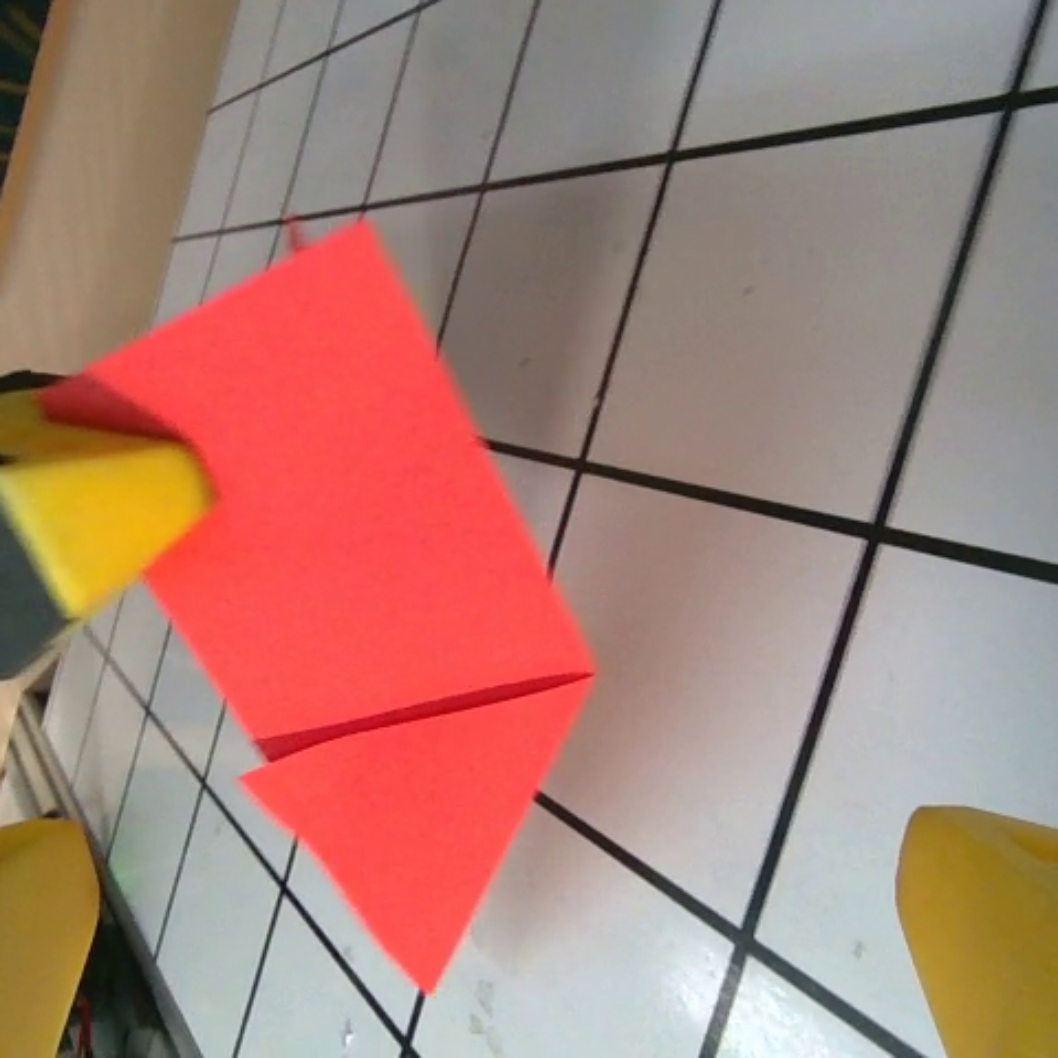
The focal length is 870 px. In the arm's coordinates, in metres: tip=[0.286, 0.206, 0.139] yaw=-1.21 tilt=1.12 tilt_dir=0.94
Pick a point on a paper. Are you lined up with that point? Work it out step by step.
Paper: pixel (371, 611)
Where the gripper would land if lowered straight down: (971, 865)
Error right in the picture ~ -0.073 m
Error up in the picture ~ 0.052 m
Picture right, in the arm's axes = (cos(yaw), sin(yaw)) = (cos(-1.21), sin(-1.21)) = (0.353, -0.936)
Picture up, in the arm's axes = (-sin(yaw), cos(yaw)) = (0.936, 0.353)
Move = error right * picture right + error up * picture up = -0.073 * (0.353, -0.936) + 0.052 * (0.936, 0.353) = (0.023, 0.087) m
New position = tip + move = (0.286, 0.206) + (0.023, 0.087) = (0.309, 0.293) m
Length of the move = sqrt(0.023**2 + 0.087**2) = 0.090 m
Lined up (within 0.02 m)? 0.090 >= 0.02, so no
